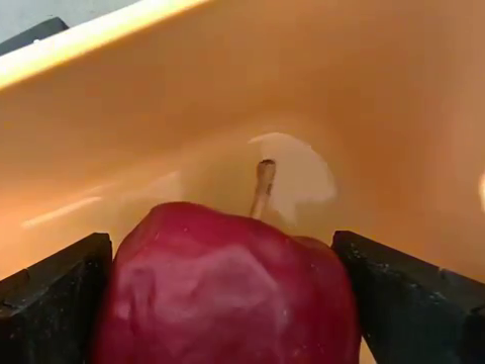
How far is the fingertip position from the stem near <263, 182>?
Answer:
1.1 in
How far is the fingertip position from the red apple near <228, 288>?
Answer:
1.4 in
